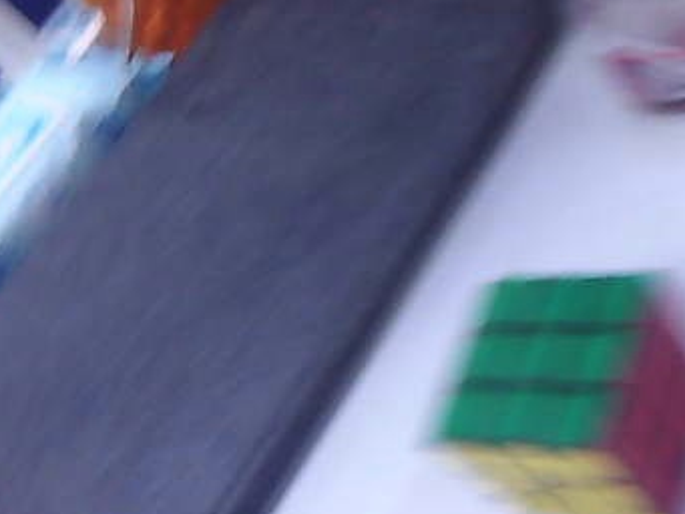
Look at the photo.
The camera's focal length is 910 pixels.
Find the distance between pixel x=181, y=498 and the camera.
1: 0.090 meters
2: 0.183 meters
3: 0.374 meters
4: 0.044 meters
3
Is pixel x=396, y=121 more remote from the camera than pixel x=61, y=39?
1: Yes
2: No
2
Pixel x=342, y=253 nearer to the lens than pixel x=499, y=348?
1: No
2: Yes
1
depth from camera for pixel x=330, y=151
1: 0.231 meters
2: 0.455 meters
2
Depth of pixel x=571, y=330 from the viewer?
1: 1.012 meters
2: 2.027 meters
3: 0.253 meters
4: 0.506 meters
3
